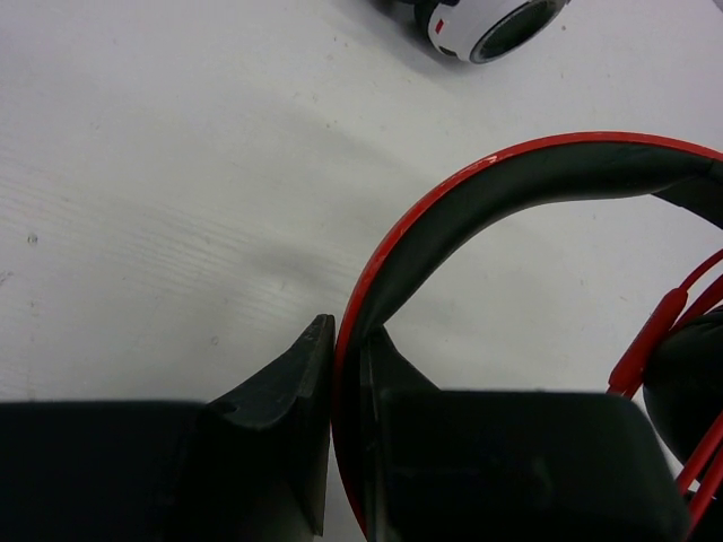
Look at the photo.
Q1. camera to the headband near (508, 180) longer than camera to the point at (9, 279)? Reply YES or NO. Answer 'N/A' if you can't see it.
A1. NO

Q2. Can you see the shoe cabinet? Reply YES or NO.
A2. NO

